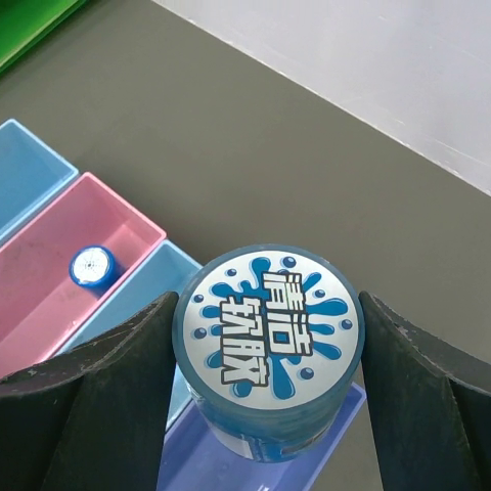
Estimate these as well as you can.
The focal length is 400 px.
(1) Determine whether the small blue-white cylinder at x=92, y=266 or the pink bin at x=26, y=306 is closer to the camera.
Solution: The small blue-white cylinder.
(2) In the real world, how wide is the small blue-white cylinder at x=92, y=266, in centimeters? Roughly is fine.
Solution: 3 cm.
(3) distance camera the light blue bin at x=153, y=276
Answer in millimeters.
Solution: 260 mm.
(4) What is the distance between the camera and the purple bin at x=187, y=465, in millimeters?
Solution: 259 mm.
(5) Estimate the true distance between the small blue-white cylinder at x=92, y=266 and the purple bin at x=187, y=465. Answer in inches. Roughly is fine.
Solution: 6 in.
